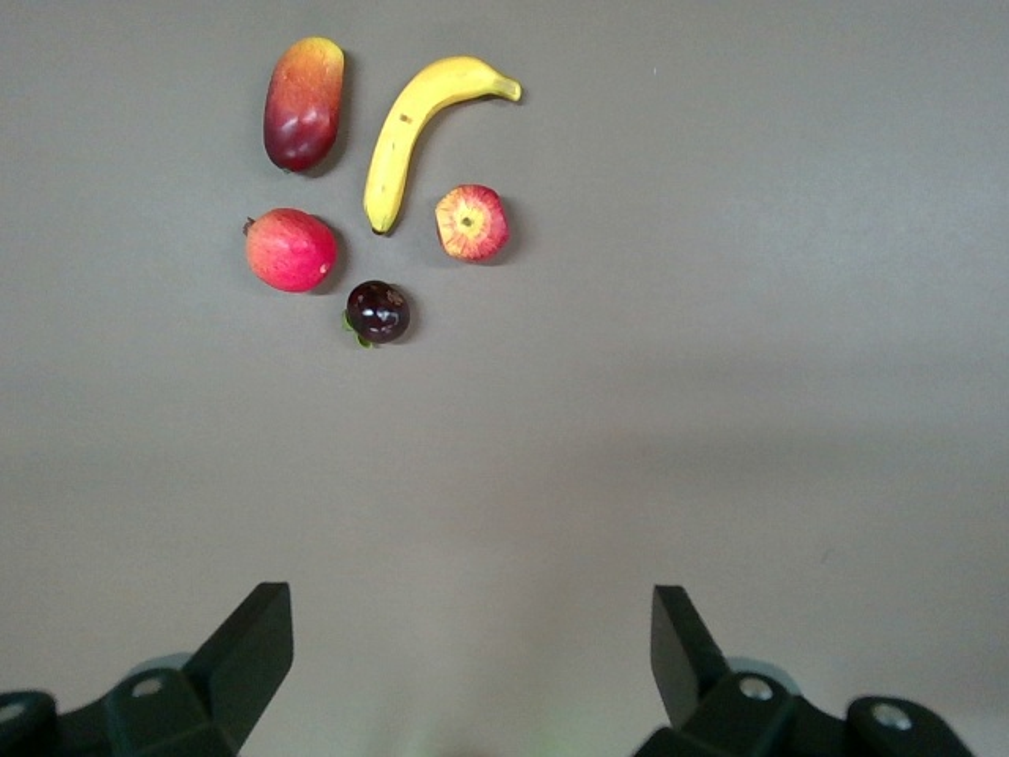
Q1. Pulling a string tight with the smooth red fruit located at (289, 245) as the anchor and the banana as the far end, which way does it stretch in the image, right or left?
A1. right

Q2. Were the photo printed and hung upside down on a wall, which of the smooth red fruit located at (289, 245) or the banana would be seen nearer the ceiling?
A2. the smooth red fruit

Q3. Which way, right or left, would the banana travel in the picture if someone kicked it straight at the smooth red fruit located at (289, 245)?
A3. left

